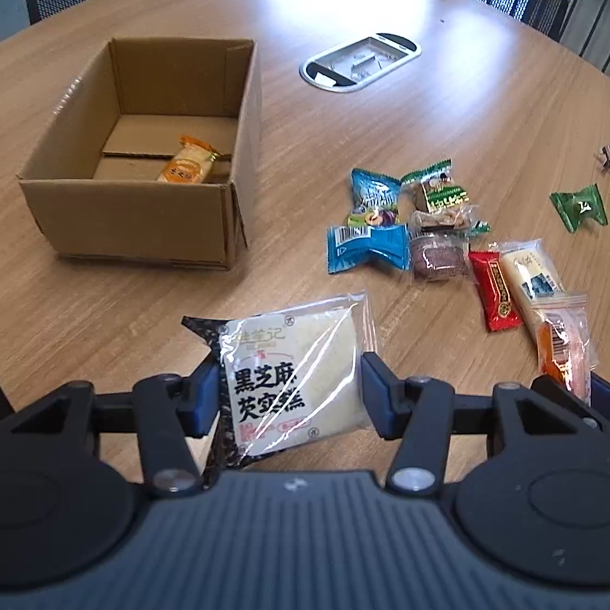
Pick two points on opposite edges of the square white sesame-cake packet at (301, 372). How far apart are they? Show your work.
Physical size ≈ 5.0 cm
Edge pixels: (287, 308), (316, 440)
Apparent size = √((316 − 287)² + (440 − 308)²) = 135 px
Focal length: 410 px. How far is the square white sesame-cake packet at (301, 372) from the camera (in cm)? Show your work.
Distance from the camera = focal length × physical size ÷ apparent size = 410 × 5.0 ÷ 135 = 15.2 cm
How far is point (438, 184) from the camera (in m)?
0.360
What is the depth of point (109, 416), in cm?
9.0
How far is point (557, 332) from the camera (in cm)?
16.1
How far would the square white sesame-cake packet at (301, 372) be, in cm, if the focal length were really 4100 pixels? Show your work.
Distance from the camera = focal length × physical size ÷ apparent size = 4100 × 5.0 ÷ 135 = 151.9 cm
